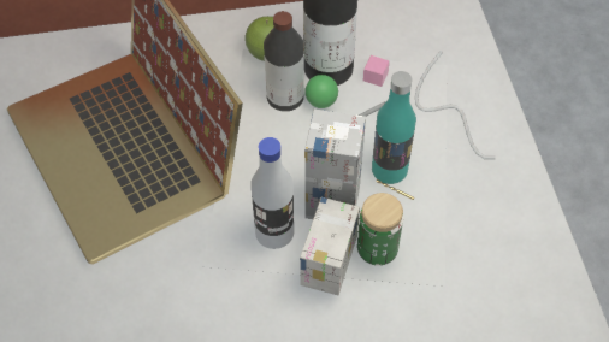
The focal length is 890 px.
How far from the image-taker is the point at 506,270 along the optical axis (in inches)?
53.38

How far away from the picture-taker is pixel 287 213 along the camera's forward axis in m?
1.307

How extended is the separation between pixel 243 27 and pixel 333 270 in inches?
22.07

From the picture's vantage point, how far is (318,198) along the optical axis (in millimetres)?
1350

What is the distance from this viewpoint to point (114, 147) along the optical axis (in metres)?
1.469

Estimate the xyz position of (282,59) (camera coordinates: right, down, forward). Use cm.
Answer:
(-3.5, -17.6, 141.0)

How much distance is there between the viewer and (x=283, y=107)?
4.970ft

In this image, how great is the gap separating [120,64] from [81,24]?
336 mm

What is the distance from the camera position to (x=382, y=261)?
4.414 feet

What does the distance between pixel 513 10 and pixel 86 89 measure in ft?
4.925

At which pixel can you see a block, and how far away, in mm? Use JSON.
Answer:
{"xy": [376, 70], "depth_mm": 1528}

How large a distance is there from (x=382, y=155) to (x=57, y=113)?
0.549 m

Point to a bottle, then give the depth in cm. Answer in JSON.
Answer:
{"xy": [272, 198], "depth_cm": 125.9}

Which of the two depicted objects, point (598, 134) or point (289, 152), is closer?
point (289, 152)

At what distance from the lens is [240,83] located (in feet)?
5.108

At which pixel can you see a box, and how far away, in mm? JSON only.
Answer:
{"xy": [329, 246], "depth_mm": 1279}

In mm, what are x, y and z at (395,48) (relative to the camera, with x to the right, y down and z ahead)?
(164, -220, 1601)

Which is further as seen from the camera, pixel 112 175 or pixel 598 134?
pixel 598 134

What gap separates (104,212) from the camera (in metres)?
1.402

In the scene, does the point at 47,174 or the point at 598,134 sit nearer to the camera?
the point at 47,174
